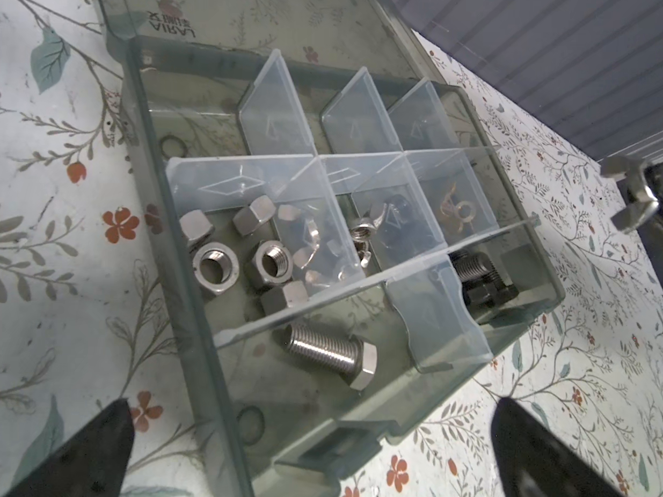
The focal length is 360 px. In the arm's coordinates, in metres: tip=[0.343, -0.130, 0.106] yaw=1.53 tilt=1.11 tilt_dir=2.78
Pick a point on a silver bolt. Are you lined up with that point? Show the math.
Silver bolt: pixel (331, 353)
Going straight down, the gripper lands at: (211, 428)
Offset right in the image ≈ 0.058 m
Offset up in the image ≈ 0.033 m
Image right, in the arm's axes = (cos(yaw), sin(yaw)) = (cos(1.53), sin(1.53)) = (0.041, 0.999)
Image up, in the arm's axes = (-sin(yaw), cos(yaw)) = (-0.999, 0.041)
Move = offset right · image right + offset up · image up = 0.058 · (0.041, 0.999) + 0.033 · (-0.999, 0.041) = (-0.031, 0.059) m
Goal = tip + move = (0.343, -0.130) + (-0.031, 0.059) = (0.312, -0.071) m
Length of the move = √((-0.031)² + 0.059²) = 0.067 m
Lined up (within 0.02 m)? 0.067 ≥ 0.02, so no
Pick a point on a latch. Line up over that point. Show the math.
Latch: pixel (325, 454)
Going straight down, the gripper lands at: (211, 428)
Offset right in the image ≈ 0.045 m
Offset up in the image ≈ -0.009 m
Image right, in the arm's axes = (cos(yaw), sin(yaw)) = (cos(1.53), sin(1.53)) = (0.041, 0.999)
Image up, in the arm's axes = (-sin(yaw), cos(yaw)) = (-0.999, 0.041)
Move = offset right · image right + offset up · image up = 0.045 · (0.041, 0.999) + (-0.009) · (-0.999, 0.041) = (0.011, 0.045) m
Goal = tip + move = (0.343, -0.130) + (0.011, 0.045) = (0.354, -0.085) m
Length of the move = √(0.011² + 0.045²) = 0.046 m
Lined up to begin with (within 0.02 m)? 0.046 ≥ 0.02, so no
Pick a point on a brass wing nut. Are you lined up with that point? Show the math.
Brass wing nut: pixel (458, 210)
Going straight down, the gripper lands at: (211, 428)
Offset right in the image ≈ 0.167 m
Offset up in the image ≈ 0.142 m
Image right, in the arm's axes = (cos(yaw), sin(yaw)) = (cos(1.53), sin(1.53)) = (0.041, 0.999)
Image up, in the arm's axes = (-sin(yaw), cos(yaw)) = (-0.999, 0.041)
Move = offset right · image right + offset up · image up = 0.167 · (0.041, 0.999) + 0.142 · (-0.999, 0.041) = (-0.135, 0.173) m
Goal = tip + move = (0.343, -0.130) + (-0.135, 0.173) = (0.208, 0.043) m
Length of the move = √((-0.135)² + 0.173²) = 0.219 m
Lined up (within 0.02 m)? 0.219 ≥ 0.02, so no
